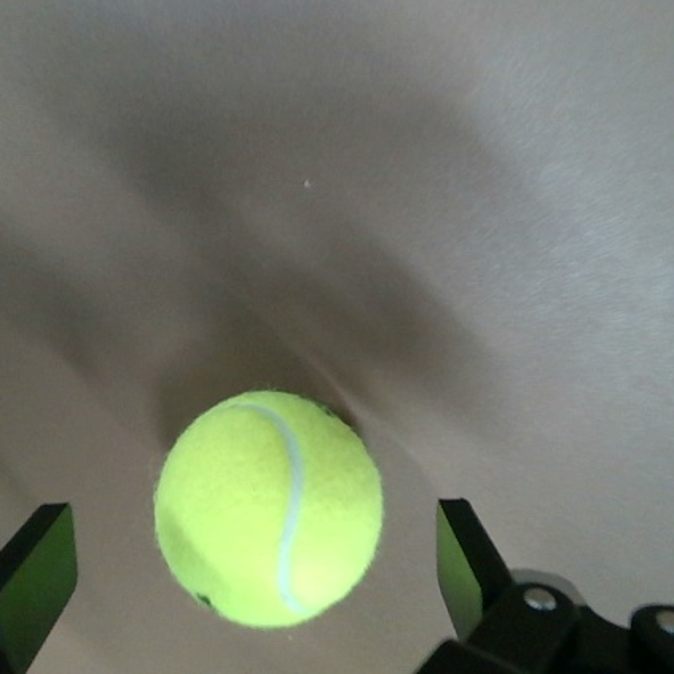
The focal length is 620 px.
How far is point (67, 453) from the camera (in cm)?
23.1
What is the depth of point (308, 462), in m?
0.163
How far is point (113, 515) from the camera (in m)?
0.233
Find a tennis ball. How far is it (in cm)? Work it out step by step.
Position in the image: (270, 486)
Opposite edges: (188, 591), (350, 428)
Size in pixels = sqrt((350 - 188)^2 + (591 - 428)^2) = 230 px
Physical size: about 6.3 cm
Depth = focal length * physical size / size in pixels = 620 * 6.3 / 230 = 17.0 cm
